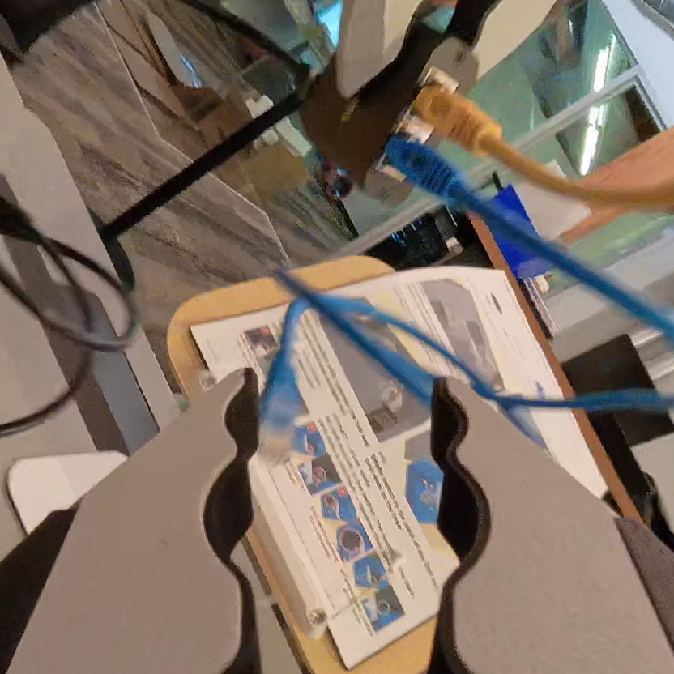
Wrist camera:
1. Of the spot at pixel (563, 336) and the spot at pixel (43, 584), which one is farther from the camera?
The spot at pixel (563, 336), it's more distant.
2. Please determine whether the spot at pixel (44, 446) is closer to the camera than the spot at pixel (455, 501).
no
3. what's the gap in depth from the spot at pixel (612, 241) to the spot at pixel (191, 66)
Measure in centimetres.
My estimate is 70.5 centimeters.
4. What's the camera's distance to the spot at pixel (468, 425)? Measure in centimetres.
Maybe 11.3 centimeters.
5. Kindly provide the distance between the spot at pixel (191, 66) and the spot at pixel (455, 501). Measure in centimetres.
Close to 523.1 centimeters.
